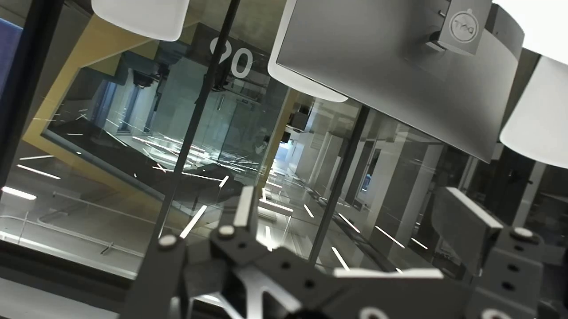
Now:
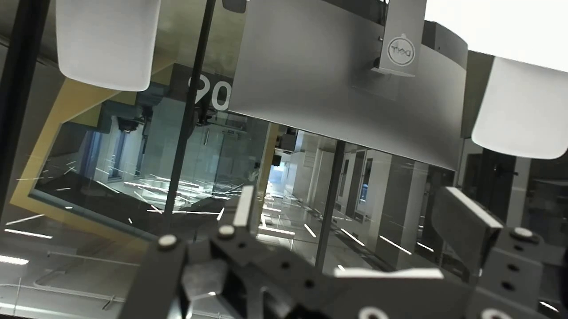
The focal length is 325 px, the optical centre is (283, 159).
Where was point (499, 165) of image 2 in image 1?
[514, 172]
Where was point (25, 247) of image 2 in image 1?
[32, 184]
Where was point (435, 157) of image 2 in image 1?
[469, 145]
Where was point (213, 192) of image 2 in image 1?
[218, 159]
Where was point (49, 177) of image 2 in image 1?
[61, 121]
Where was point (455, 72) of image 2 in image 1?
[507, 61]
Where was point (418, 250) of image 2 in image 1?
[411, 245]
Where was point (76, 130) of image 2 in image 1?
[92, 77]
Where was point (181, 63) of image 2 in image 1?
[206, 23]
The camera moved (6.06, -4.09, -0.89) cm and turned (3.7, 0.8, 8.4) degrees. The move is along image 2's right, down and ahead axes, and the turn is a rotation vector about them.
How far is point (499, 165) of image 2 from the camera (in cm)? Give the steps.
In image 1: (514, 172)
Lens distortion: small
With the camera's turn undone = (514, 172) rotated by (-3.7, -0.8, -8.4) degrees = (508, 159)
Parallax in x = 508 - 499 = 9 px, too small to triangulate
Depth by eye ≈ 243.1 cm
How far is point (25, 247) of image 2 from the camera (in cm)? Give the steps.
In image 1: (32, 184)
Lens distortion: small
With the camera's turn undone = (32, 184) rotated by (-3.7, -0.8, -8.4) degrees = (30, 243)
Parallax in x = 30 - 25 = 5 px, too small to triangulate
Depth by eye ≈ 415.8 cm
